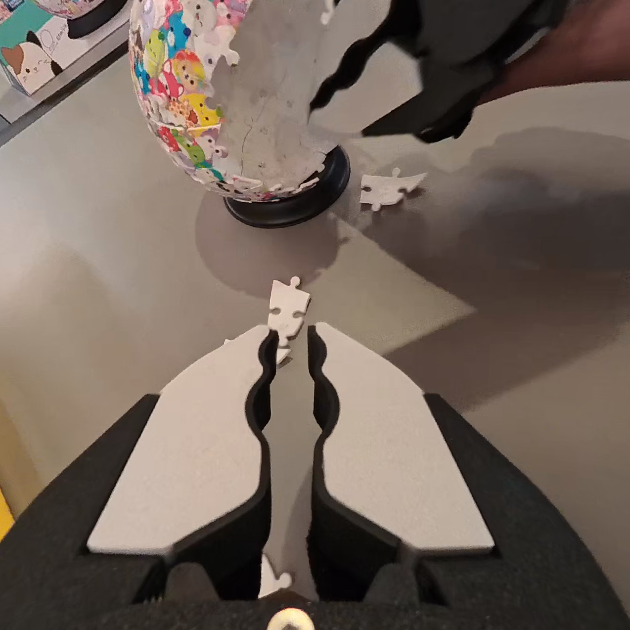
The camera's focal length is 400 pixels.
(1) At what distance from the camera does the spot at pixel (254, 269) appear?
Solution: Around 0.256 m.
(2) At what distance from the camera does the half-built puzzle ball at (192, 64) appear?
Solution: Around 0.182 m.
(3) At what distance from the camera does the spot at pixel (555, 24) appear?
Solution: Around 0.146 m.
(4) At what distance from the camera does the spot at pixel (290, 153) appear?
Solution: Around 0.222 m.
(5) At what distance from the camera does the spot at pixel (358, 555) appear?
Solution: Around 0.065 m.
